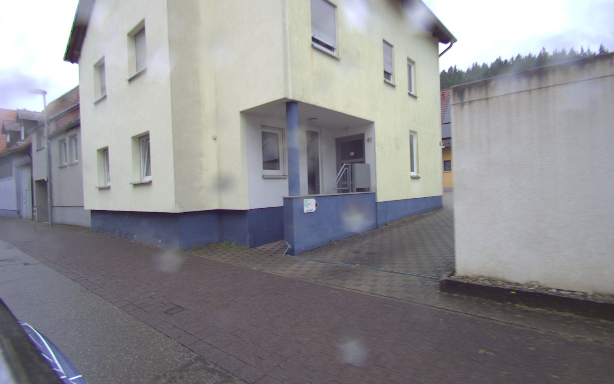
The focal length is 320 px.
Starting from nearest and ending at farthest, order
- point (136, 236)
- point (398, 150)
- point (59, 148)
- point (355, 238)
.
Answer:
1. point (355, 238)
2. point (136, 236)
3. point (398, 150)
4. point (59, 148)

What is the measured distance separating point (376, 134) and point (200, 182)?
5.03m

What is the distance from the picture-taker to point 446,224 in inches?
367

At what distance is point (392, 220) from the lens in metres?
9.73

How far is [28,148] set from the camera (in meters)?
18.9

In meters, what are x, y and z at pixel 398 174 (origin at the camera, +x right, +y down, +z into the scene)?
(3.08, -0.50, 10.18)

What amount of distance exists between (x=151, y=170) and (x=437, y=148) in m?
10.6

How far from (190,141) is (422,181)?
8137mm

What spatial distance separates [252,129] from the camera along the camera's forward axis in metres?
7.66

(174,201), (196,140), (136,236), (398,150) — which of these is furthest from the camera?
(398,150)

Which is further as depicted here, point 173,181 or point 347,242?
point 347,242

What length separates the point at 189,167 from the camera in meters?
7.52

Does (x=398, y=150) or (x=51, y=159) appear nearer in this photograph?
(x=398, y=150)

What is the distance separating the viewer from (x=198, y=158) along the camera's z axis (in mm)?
7703

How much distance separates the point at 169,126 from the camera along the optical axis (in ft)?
23.9

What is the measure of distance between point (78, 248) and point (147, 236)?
2127mm

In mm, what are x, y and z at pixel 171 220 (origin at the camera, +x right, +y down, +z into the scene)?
(-3126, 678, 7620)

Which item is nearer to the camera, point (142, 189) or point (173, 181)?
point (173, 181)

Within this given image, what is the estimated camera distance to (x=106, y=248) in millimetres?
8639

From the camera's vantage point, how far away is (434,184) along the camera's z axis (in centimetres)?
1256

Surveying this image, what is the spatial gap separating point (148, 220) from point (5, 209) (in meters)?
23.2

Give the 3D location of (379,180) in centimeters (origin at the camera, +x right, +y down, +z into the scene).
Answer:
(222, -30, 918)

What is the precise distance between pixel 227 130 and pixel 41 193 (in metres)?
17.5
